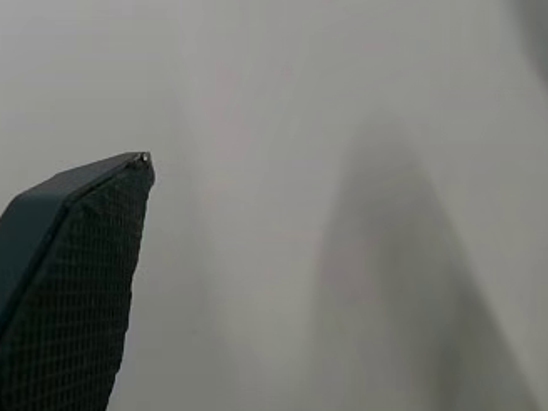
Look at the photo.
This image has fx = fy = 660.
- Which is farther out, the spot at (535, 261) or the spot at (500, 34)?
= spot at (500, 34)
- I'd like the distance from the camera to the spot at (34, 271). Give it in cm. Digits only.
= 6.8
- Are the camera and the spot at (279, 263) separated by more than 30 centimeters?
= No
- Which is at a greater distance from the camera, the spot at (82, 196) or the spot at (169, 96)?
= spot at (169, 96)
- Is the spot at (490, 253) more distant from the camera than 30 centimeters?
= No
